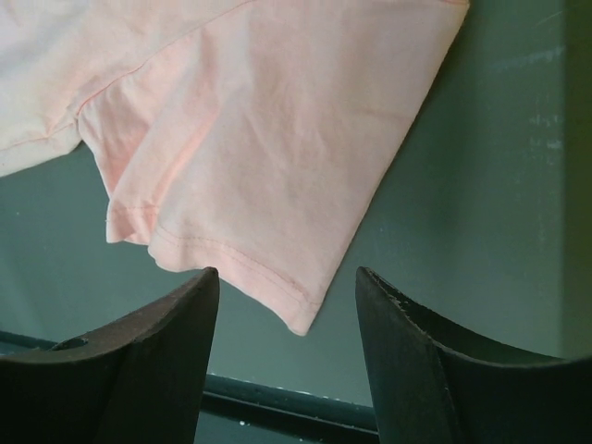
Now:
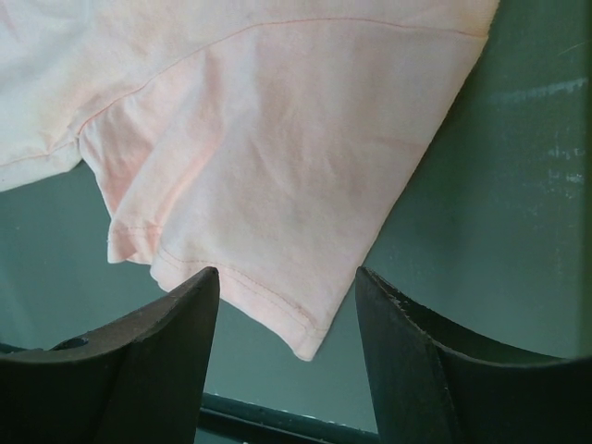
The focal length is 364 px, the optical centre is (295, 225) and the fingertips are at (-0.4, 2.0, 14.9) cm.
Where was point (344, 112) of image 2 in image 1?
[334, 84]
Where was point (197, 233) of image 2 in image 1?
[193, 209]
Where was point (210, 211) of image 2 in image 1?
[206, 186]
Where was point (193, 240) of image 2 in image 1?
[190, 217]
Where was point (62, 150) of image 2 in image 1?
[61, 132]
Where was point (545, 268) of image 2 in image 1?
[528, 236]
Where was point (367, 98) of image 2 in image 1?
[356, 70]
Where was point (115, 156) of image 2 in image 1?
[113, 136]
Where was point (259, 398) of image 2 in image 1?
[255, 375]
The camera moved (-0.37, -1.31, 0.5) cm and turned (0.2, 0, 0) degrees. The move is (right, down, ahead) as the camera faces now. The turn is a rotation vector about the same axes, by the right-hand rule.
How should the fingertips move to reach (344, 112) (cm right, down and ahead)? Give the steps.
Same point in image 1: (334, 84)
Lens distortion: small
Corrected for the turn = (334, 84) rotated by (-0.2, 0, 0) degrees = (334, 85)
Parallax in y = 85 - 112 = -27 px
Pixels from centre = 85 - 225 = -140 px
Depth = (focal length * move down - pixels from centre * move ahead) / parallax = (364 * (-1.31) - (-140) * 0.5) / (-27) = (-476.84 - (-70)) / (-27) = -406.84 / (-27) = 15.1 cm
Right of the camera = (x - centre x) * depth / focal length = (344 - 295) * 15.1 / 364 = 2.0 cm
Down from the camera = (y - centre y) * depth / focal length = (112 - 225) * 15.1 / 364 = -4.7 cm
From the fingertips = (right, down, depth) - fingertips = (2.0, -4.7, 15.1) - (-0.4, 2.0, 14.9) = (2.4, -6.7, 0.2) cm
Between the fingers? no
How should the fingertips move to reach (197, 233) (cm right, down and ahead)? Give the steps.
Same point in image 1: (193, 209)
Lens distortion: small
Corrected for the turn = (193, 209) rotated by (-0.2, 0, 0) degrees = (193, 210)
Parallax in y = 210 - 233 = -23 px
Pixels from centre = 210 - 225 = -15 px
Depth = (focal length * move down - pixels from centre * move ahead) / parallax = (364 * (-1.31) - (-15) * 0.5) / (-23) = (-476.84 - (-7.5)) / (-23) = -469.34 / (-23) = 20.4 cm
Right of the camera = (x - centre x) * depth / focal length = (197 - 295) * 20.4 / 364 = -5.5 cm
Down from the camera = (y - centre y) * depth / focal length = (233 - 225) * 20.4 / 364 = 0.4 cm
From the fingertips = (right, down, depth) - fingertips = (-5.5, 0.4, 20.4) - (-0.4, 2.0, 14.9) = (-5.1, -1.6, 5.5) cm
Between the fingers? no
